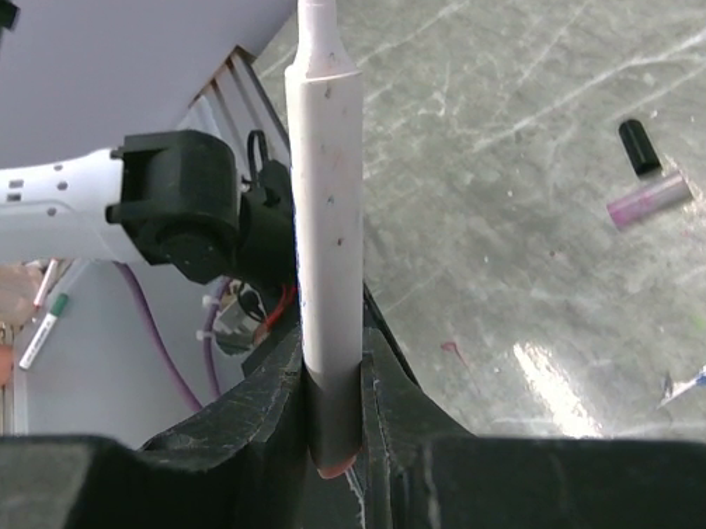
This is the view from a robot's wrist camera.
<question>What's the depth to point column 702, row 366 in centimeters?</question>
<answer>25.3 cm</answer>
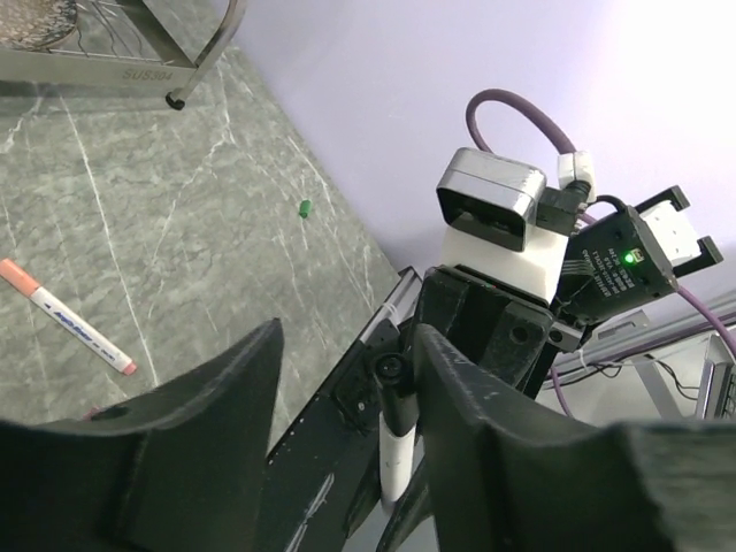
<question>What's the depth to point column 324, row 63 in centimeters?</question>
<answer>76.2 cm</answer>
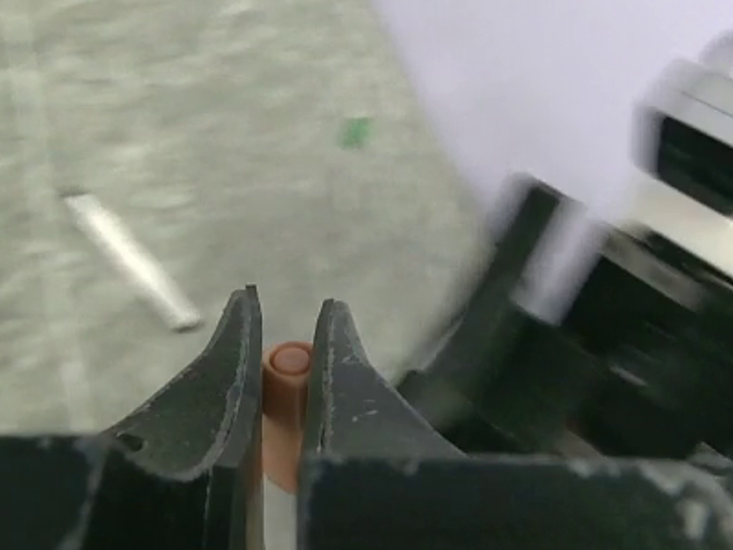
<question>What's the depth to point column 534, row 147 in centimeters?</question>
<answer>75.3 cm</answer>
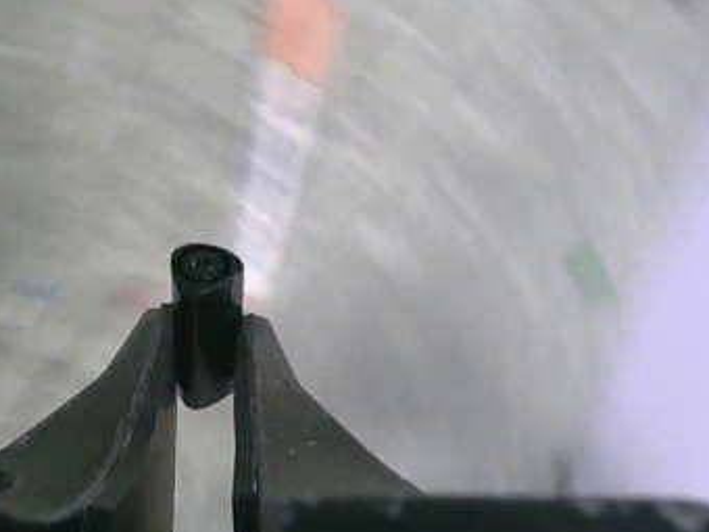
<question>What's the depth to point column 347, row 90 in centimeters?</question>
<answer>33.8 cm</answer>
